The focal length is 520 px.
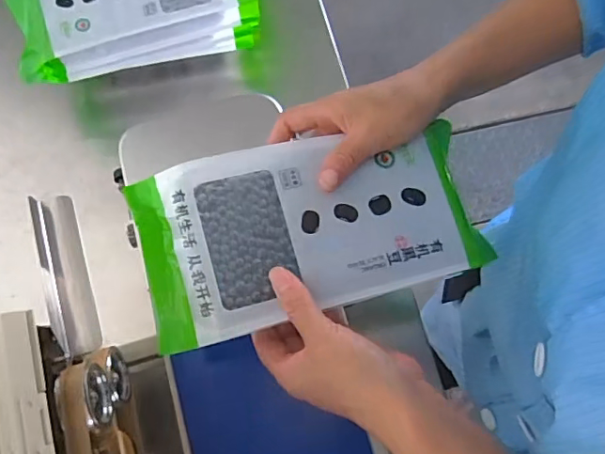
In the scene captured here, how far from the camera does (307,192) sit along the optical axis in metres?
0.373

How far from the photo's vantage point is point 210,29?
610mm

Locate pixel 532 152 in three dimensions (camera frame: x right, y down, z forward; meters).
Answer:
(0.633, -0.204, 1.438)

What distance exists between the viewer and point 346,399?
29.9cm

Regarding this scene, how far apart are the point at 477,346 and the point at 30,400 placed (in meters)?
0.387

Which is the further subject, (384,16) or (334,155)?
(384,16)

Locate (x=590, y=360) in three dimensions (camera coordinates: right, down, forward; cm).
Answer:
(14.0, 6.5, 25.4)

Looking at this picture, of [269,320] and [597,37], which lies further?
[597,37]

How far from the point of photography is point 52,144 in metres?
0.679

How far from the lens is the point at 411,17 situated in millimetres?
1679

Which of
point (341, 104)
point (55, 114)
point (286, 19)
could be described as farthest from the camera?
point (286, 19)

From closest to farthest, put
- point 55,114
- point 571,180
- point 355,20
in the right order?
1. point 571,180
2. point 55,114
3. point 355,20

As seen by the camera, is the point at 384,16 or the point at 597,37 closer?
the point at 597,37

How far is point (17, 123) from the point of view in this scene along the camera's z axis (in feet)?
2.300

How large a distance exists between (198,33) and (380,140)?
334mm

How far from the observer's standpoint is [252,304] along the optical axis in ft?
1.140

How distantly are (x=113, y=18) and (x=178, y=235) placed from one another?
1.105 feet

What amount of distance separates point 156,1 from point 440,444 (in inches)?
20.55

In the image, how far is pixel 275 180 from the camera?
14.66 inches

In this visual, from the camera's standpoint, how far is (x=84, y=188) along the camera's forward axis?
0.643 metres

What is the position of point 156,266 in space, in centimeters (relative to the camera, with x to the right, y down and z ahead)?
(-9.8, 2.7, 35.4)

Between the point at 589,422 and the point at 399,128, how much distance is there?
21.7 centimetres

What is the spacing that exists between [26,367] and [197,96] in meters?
0.509
